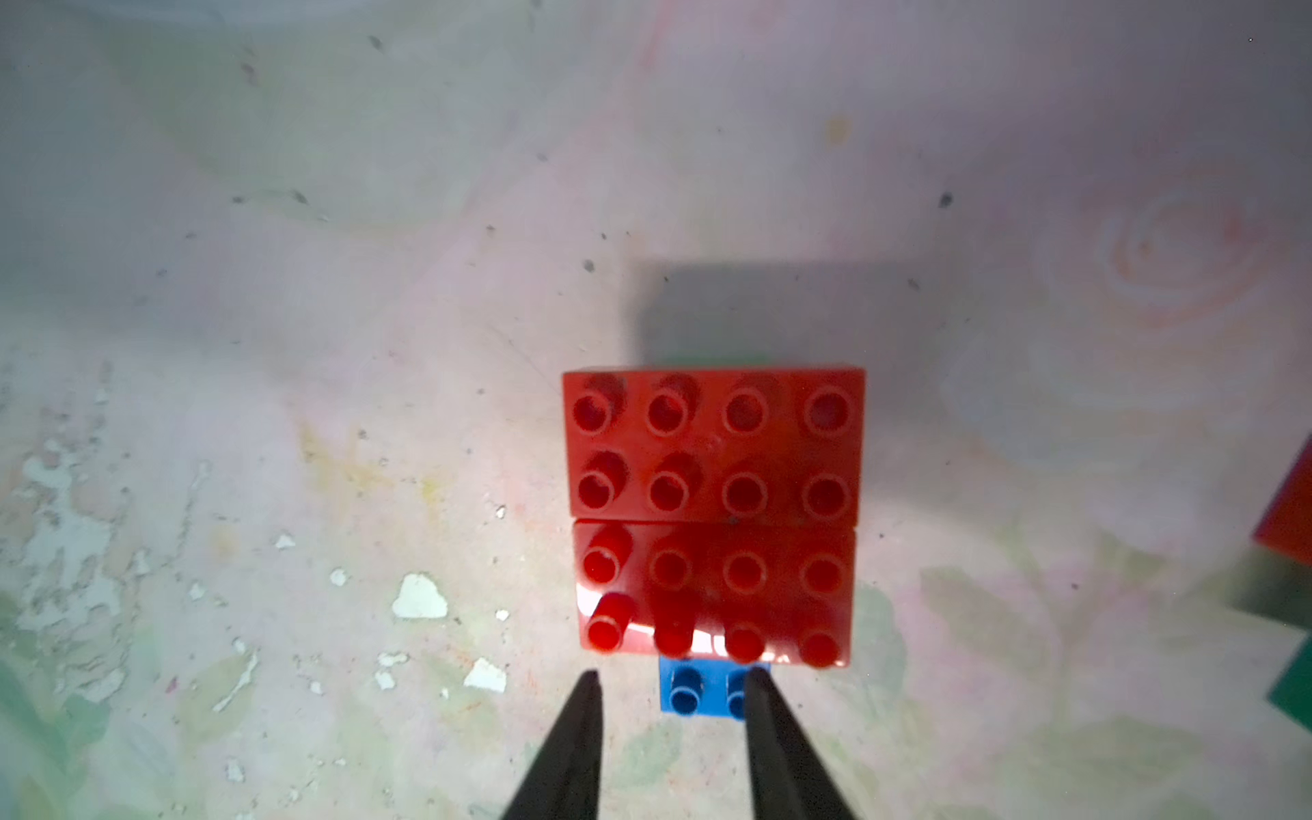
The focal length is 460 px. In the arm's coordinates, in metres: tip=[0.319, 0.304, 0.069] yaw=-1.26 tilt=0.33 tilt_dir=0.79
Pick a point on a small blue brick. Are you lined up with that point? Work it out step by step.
Small blue brick: pixel (699, 685)
Going straight down, the gripper lands at: (672, 654)
Gap right in the picture ≈ 0.006 m
Gap up in the picture ≈ -0.015 m
Picture right, in the arm's axes = (cos(yaw), sin(yaw)) = (cos(-1.26), sin(-1.26)) = (0.306, -0.952)
Picture up, in the arm's axes = (-sin(yaw), cos(yaw)) = (0.952, 0.306)
Move = gap right × picture right + gap up × picture up = 0.006 × (0.306, -0.952) + (-0.015) × (0.952, 0.306) = (-0.012, -0.010) m
New position = tip + move = (0.319, 0.304) + (-0.012, -0.010) = (0.307, 0.294) m
Distance to move = √((-0.012)² + (-0.010)²) = 0.016 m
Lined up (within 0.02 m)? 0.016 < 0.02, so yes
